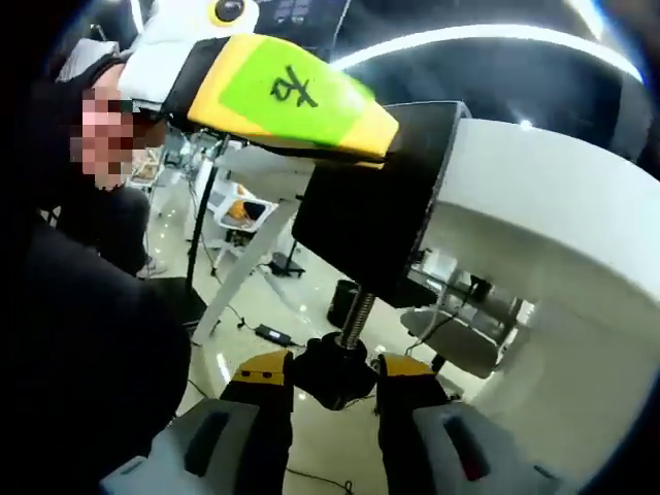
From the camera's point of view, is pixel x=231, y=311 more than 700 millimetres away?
yes
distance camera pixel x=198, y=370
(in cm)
60.6
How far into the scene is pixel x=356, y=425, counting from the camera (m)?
0.653
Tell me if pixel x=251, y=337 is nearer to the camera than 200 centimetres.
yes
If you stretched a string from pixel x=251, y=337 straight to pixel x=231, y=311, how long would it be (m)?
0.220
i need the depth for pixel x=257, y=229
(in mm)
1468
